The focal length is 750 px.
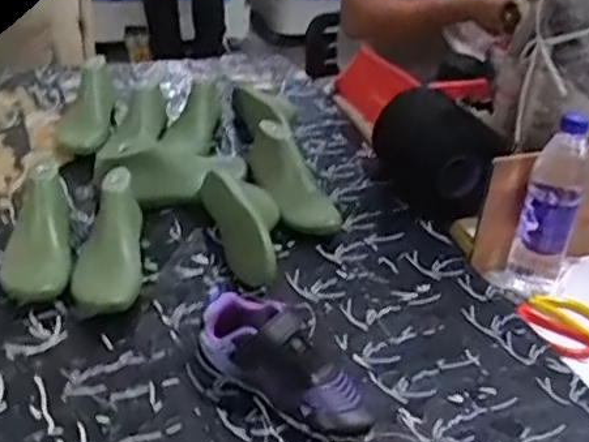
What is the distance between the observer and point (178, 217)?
3.185 ft

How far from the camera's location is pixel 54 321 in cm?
79.3

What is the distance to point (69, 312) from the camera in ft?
2.633

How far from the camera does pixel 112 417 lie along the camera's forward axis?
68.1 centimetres

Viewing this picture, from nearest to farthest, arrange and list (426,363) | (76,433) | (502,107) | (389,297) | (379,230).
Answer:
1. (76,433)
2. (426,363)
3. (389,297)
4. (379,230)
5. (502,107)

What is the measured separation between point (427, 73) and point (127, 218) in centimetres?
102.0

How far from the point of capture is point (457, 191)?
1088mm

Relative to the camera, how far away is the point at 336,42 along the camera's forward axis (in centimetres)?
212.2

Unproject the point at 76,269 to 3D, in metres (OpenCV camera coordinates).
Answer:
(-0.240, 0.053, 0.830)

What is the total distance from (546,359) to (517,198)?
8.08 inches

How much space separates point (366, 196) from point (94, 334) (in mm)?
466

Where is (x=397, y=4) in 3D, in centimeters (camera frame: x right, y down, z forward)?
(24.9, -52.3, 180.7)

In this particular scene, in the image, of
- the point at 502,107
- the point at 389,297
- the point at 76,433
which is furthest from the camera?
the point at 502,107

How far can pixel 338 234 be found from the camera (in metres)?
0.960

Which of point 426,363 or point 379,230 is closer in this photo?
point 426,363

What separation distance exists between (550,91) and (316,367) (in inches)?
21.95

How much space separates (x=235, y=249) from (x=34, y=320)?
0.771 feet

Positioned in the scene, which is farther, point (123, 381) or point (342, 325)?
point (342, 325)

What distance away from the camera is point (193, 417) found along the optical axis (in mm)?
688

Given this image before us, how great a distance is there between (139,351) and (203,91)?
51.9 centimetres

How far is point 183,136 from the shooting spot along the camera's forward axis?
114.1 cm

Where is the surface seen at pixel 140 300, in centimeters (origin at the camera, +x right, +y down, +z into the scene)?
(-16.7, 8.7, 81.7)
